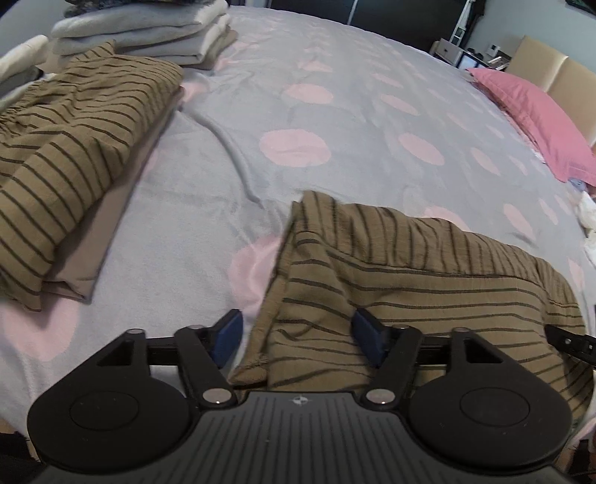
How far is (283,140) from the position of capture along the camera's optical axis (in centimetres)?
28.2

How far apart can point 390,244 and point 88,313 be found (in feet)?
0.704

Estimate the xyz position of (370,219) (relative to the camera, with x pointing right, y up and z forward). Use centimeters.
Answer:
(4.9, 2.3, 19.9)

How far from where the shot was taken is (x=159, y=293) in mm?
163

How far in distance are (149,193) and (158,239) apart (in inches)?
2.00

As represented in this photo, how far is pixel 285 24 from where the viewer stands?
711mm

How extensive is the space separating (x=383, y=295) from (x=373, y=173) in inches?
6.23

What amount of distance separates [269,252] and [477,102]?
36.04 inches

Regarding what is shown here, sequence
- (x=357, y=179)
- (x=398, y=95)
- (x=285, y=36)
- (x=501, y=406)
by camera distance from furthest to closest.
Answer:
(x=285, y=36), (x=398, y=95), (x=357, y=179), (x=501, y=406)

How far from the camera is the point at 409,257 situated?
0.625 feet

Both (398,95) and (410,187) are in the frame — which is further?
(398,95)

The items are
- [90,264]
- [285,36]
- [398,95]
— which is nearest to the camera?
[90,264]

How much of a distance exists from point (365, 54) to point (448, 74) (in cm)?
48.5

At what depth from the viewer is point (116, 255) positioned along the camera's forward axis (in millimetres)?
169

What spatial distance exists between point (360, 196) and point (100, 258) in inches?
8.91

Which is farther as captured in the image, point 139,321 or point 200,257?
point 200,257

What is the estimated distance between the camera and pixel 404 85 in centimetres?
52.5

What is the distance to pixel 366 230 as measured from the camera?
194mm

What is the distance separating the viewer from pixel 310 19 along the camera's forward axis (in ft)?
2.907

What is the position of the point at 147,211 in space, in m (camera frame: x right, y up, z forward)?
(-0.123, 0.032, 0.196)

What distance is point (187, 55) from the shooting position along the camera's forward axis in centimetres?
29.7

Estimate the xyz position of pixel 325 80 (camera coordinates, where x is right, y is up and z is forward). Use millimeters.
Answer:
(38, 295, 418)

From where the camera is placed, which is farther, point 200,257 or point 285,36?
point 285,36
